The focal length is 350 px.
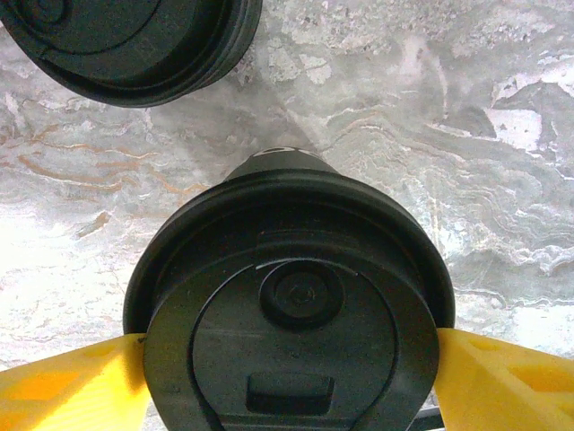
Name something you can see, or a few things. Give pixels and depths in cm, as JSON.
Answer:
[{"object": "round black lid", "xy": [292, 305], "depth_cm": 8.0}]

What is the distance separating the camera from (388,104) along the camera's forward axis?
0.18 m

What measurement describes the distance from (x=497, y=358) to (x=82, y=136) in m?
0.20

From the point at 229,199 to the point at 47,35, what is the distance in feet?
0.29

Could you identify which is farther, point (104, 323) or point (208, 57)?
point (104, 323)

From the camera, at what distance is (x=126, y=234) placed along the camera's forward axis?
0.20 meters

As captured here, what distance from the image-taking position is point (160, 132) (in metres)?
0.18

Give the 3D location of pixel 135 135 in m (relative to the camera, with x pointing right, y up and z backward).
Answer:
(-0.079, 0.042, -0.180)

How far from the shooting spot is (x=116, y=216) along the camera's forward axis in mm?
197

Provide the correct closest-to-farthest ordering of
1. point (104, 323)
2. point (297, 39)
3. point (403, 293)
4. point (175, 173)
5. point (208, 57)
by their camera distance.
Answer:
point (403, 293), point (208, 57), point (297, 39), point (175, 173), point (104, 323)

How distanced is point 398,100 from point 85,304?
221 millimetres

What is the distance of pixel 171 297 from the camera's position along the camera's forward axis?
0.07 metres

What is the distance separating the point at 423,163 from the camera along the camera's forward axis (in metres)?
0.19

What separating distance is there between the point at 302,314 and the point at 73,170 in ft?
0.54

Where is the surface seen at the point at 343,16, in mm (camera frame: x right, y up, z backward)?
(26, 93, -162)

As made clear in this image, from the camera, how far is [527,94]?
178mm

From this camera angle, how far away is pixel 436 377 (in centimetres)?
8.9

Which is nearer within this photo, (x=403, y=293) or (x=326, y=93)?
(x=403, y=293)
